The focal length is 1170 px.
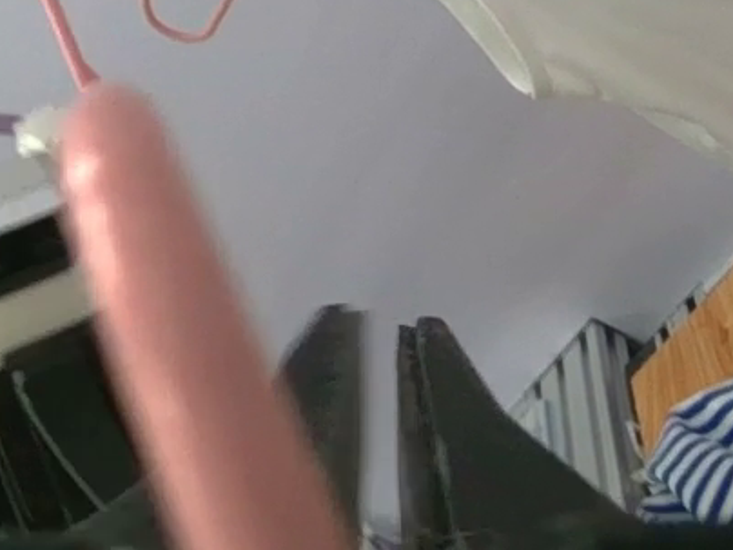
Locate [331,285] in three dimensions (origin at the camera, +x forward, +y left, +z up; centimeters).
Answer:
(85.7, 2.5, -0.6)

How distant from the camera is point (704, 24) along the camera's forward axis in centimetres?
48.6

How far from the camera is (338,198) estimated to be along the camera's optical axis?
80.8 centimetres

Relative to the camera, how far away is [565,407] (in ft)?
0.35

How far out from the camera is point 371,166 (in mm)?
788

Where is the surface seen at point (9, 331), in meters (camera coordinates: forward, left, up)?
(0.369, 0.111, -0.017)

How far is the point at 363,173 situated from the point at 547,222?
0.432 ft

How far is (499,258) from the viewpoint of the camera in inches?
32.77

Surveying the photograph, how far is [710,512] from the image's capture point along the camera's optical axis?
0.268ft

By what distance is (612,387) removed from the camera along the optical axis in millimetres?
808

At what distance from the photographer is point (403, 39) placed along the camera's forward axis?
0.73 metres

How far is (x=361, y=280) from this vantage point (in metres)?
0.85

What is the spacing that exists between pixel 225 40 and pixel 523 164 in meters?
0.21

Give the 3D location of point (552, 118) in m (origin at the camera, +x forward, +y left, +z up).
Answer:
(0.756, -0.122, 0.102)
